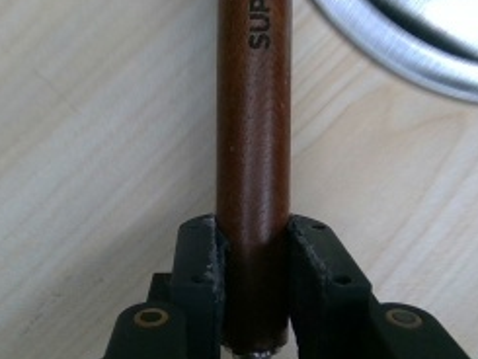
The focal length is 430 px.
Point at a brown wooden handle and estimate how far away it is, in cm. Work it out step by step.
Position in the image: (250, 137)
Edges: (217, 171), (289, 171)
Size in the image = 289 - 217 = 72 px
Real size ≈ 1.6 cm
Depth = focal length * real size / size in the image = 430 * 1.6 / 72 = 9.6 cm
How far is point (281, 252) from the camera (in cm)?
9.3
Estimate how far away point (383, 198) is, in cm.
12.3
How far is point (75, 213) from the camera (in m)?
0.121
